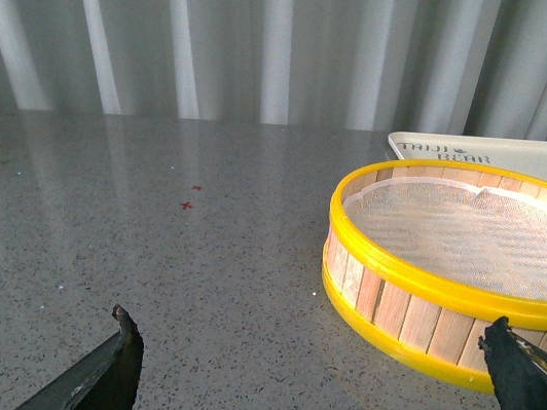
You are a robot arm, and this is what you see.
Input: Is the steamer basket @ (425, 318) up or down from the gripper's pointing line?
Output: It's down.
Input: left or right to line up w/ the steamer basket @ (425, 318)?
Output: Right.
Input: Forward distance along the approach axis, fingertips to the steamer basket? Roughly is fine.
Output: The steamer basket is 11 cm ahead.
